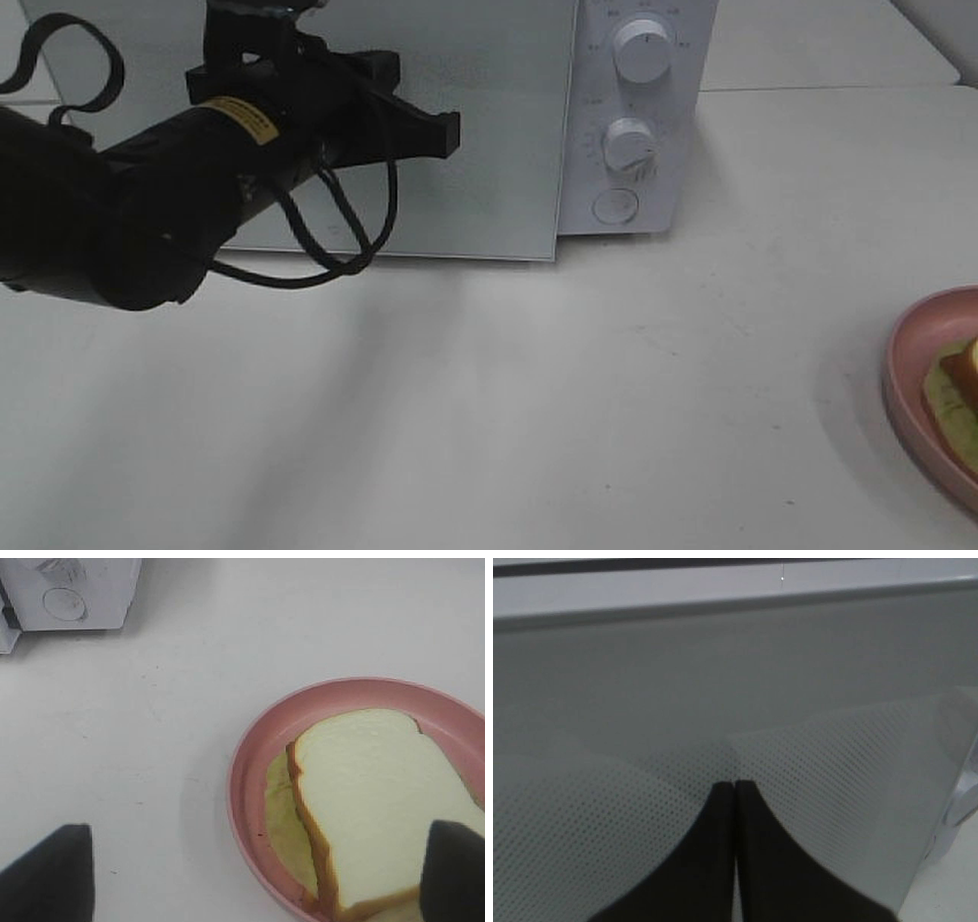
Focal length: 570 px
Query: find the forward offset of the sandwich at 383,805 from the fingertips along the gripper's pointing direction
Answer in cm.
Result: 20.8
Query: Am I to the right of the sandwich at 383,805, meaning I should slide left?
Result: Nope
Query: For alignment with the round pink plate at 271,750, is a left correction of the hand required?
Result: Nope
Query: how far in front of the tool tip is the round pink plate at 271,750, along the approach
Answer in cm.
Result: 29.5
